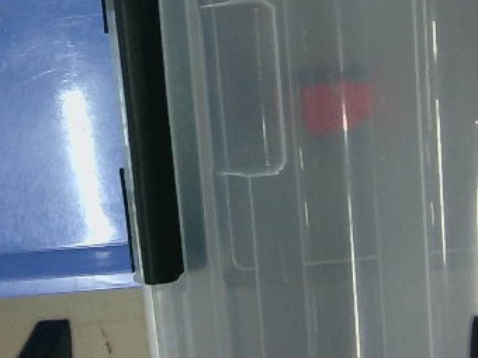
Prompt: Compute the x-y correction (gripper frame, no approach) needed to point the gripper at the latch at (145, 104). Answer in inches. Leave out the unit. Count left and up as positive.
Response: +2.0, +1.4

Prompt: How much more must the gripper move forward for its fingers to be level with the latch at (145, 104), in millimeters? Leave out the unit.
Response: 150

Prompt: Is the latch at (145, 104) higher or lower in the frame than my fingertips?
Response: higher

